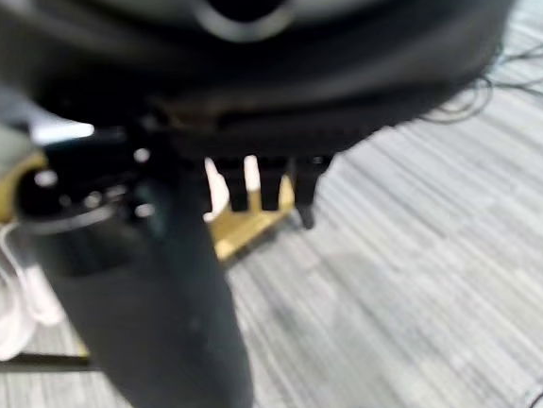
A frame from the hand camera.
The surface at (325, 163) is how far from the camera?
[A] 0.107 m
[B] 0.061 m
[C] 0.034 m
[D] 0.190 m
A
Which would the camera see as farther away: the surface at (491, 325) or the surface at (490, 201)?
[A] the surface at (491, 325)
[B] the surface at (490, 201)
B
How much further away from here is the surface at (341, 315) than the surface at (192, 152)?
[A] 0.230 m
[B] 0.499 m
B
For this image, determine the depth of the surface at (149, 50).
[A] 0.090 m
[B] 0.019 m
[C] 0.041 m
C
Say the depth of the surface at (536, 374).
[A] 1.515 m
[B] 0.444 m
[C] 0.820 m
[D] 0.240 m
B
